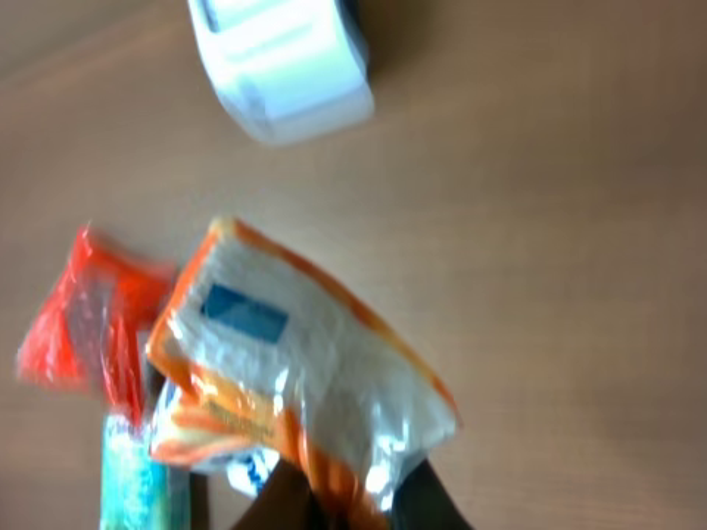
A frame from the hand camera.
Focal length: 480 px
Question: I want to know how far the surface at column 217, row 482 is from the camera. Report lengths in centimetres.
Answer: Close to 28.2 centimetres.

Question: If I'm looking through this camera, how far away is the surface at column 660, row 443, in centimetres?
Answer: Estimated at 18.9 centimetres.

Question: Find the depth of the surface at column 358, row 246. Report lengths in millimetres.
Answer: Maybe 271 millimetres.

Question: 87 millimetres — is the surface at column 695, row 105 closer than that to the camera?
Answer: no

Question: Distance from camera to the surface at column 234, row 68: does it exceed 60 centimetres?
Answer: no

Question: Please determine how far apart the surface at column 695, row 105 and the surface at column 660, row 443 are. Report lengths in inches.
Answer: My estimate is 5.7 inches.

